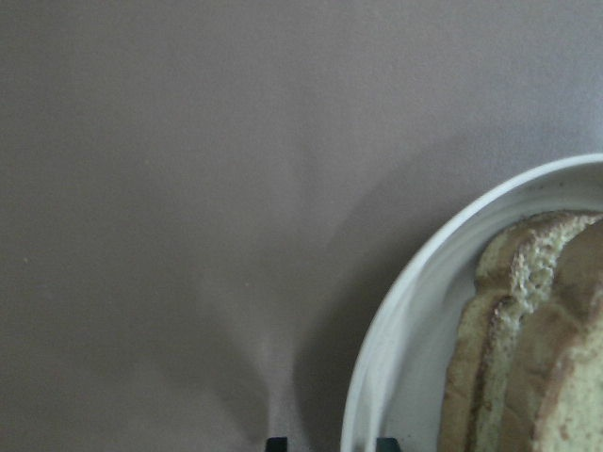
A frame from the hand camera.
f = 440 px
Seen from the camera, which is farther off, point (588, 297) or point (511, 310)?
point (511, 310)
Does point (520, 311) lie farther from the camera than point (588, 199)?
no
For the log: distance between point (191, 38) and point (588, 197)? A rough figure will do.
approx. 16 centimeters
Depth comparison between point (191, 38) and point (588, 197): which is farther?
point (588, 197)
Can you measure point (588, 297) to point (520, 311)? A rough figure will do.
approx. 3 centimeters
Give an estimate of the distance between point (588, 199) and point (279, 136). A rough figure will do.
approx. 12 centimeters
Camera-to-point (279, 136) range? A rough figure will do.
approx. 15 centimeters
